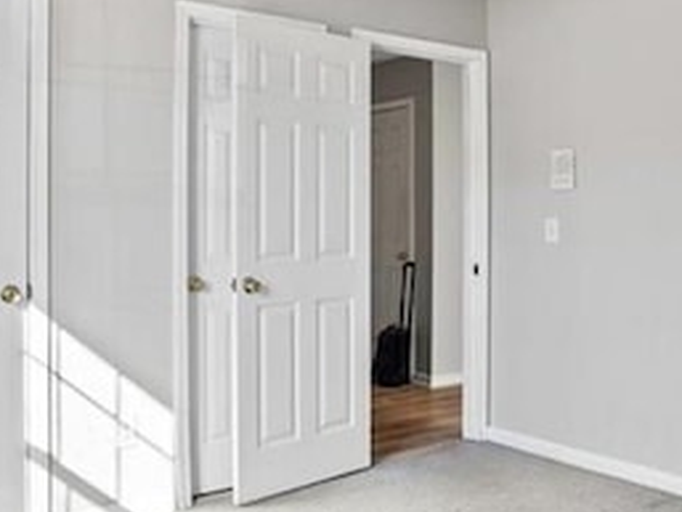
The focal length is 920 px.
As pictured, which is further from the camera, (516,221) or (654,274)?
(516,221)

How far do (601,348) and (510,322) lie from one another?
60cm

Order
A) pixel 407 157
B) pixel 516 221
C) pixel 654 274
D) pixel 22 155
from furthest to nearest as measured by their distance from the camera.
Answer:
pixel 407 157 → pixel 516 221 → pixel 654 274 → pixel 22 155

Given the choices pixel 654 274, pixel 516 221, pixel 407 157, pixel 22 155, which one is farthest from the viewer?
pixel 407 157

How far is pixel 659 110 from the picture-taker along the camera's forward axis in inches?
155

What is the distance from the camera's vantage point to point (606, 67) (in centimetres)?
418

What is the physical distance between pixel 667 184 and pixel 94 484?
2.66 m

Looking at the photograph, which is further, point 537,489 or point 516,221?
point 516,221

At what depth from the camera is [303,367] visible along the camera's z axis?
13.4 ft

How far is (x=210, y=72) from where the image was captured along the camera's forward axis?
3914mm

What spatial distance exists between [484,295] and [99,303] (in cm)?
210

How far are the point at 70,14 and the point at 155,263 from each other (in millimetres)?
1009

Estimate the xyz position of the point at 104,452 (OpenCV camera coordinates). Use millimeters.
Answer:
(-894, 745, 3642)

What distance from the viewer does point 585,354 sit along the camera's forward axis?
14.2 feet

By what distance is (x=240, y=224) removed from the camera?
3855 mm

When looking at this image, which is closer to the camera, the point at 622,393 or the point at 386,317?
the point at 622,393

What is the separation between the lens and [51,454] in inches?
138

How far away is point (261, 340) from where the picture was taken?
3.93 m

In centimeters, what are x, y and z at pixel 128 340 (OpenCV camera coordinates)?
(-82, 32, 366)

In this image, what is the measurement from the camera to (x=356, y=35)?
4309 mm

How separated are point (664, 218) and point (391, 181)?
3.07m

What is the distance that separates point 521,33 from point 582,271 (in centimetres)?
128

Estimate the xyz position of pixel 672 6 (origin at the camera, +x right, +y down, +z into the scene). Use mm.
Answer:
(1452, -1090, 3854)
